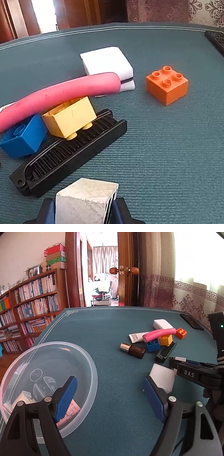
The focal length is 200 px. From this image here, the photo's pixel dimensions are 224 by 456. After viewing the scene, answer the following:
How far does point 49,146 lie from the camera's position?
153mm

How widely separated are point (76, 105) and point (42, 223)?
0.092 metres

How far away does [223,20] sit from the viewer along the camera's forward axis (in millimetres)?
449

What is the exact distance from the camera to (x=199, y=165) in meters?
0.150

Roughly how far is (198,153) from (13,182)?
151mm

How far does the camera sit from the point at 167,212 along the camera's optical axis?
0.122 meters

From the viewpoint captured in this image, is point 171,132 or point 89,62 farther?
point 89,62

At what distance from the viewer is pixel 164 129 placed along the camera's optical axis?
18.2cm

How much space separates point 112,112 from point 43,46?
26.2cm

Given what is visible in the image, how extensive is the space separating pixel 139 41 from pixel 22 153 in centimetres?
28.7

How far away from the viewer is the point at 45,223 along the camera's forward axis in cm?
8.2

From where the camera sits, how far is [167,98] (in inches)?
7.79

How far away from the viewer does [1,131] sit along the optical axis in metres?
0.149

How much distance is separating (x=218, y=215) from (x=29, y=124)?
160 millimetres

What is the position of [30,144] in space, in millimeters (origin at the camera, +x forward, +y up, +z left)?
(147, -24, 63)

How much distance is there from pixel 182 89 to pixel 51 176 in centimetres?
15.4

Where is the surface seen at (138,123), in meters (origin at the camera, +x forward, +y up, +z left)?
(0.189, -0.011, -0.025)

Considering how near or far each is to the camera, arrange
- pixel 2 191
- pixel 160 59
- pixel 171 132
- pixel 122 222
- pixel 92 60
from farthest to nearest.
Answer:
pixel 160 59, pixel 92 60, pixel 171 132, pixel 2 191, pixel 122 222

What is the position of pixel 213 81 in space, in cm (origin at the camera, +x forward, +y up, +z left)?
(24.4, 4.6, -13.6)

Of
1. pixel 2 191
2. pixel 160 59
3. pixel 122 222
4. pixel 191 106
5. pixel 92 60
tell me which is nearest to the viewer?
pixel 122 222

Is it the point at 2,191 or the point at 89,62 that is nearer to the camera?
the point at 2,191

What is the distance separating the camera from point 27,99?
15.5 centimetres

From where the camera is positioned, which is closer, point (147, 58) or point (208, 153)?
point (208, 153)
